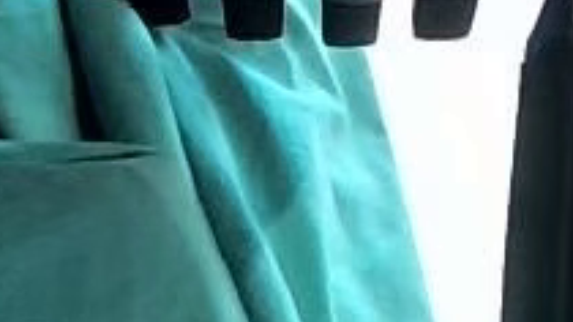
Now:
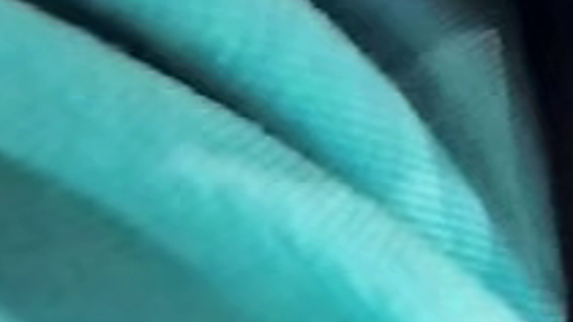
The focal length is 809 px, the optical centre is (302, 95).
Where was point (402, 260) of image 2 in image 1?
out of view
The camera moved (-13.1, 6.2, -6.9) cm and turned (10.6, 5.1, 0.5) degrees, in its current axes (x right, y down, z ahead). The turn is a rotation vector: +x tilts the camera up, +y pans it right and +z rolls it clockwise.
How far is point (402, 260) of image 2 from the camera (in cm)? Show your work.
In image 1: out of view, so can't triangulate
Depth ≈ 5.5 cm
